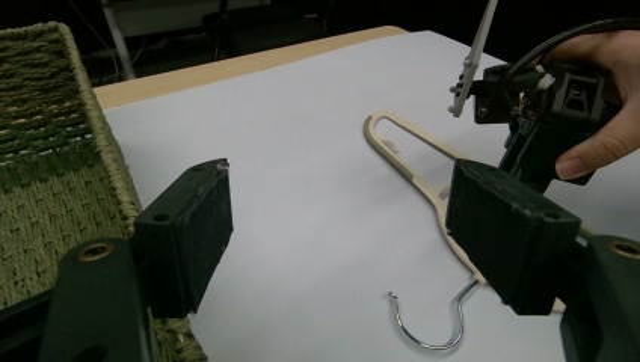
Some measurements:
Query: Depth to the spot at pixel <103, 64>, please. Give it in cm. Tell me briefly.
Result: The camera is 163.4 cm from the spot at pixel <103, 64>.
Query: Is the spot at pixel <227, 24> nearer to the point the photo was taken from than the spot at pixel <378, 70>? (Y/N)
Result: N
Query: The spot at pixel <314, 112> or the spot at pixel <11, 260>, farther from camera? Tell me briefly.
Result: the spot at pixel <314, 112>
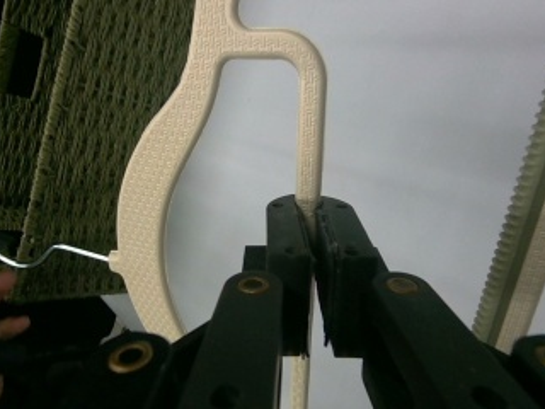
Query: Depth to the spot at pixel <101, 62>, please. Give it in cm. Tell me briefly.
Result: The camera is 29.5 cm from the spot at pixel <101, 62>.
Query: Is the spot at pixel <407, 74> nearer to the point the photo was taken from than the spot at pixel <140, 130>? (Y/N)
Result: Y
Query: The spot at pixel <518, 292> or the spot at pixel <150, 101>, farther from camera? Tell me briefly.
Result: the spot at pixel <150, 101>
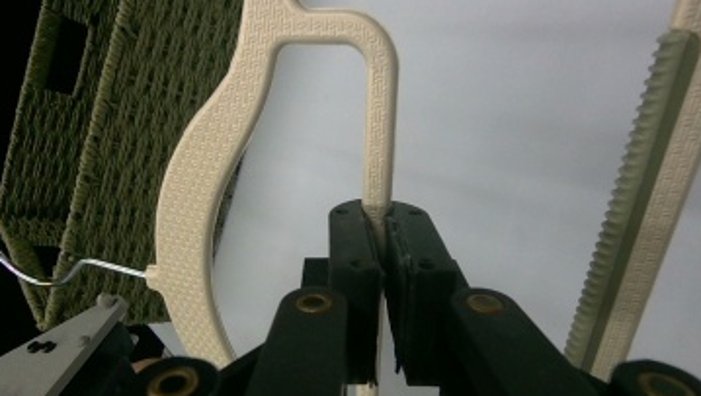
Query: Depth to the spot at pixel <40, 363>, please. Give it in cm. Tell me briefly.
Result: The camera is 14.4 cm from the spot at pixel <40, 363>.
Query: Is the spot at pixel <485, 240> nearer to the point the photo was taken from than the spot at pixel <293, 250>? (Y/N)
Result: Y
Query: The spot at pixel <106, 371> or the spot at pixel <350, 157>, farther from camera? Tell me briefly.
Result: the spot at pixel <350, 157>
